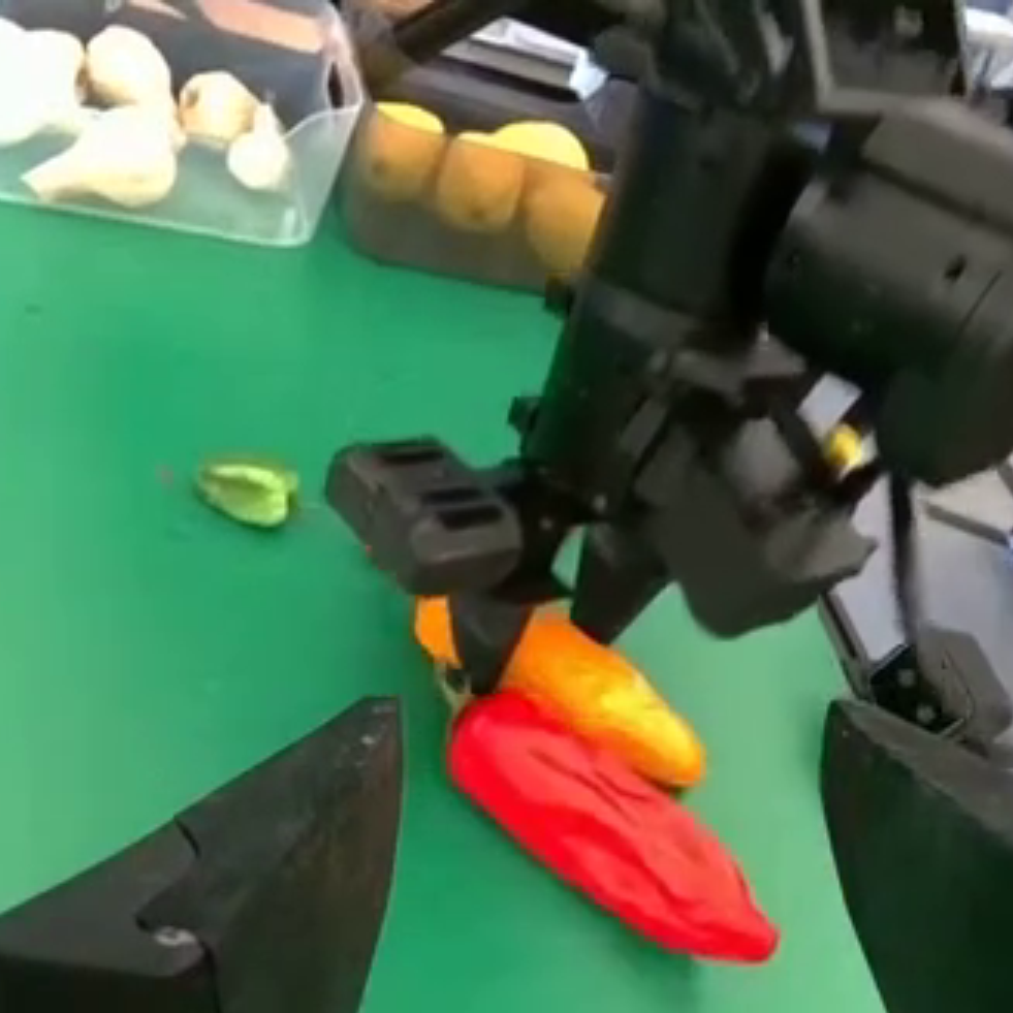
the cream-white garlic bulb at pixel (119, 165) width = 5.2 centimetres
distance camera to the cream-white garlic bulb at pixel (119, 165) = 46.9 centimetres
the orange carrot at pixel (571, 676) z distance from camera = 35.5 centimetres
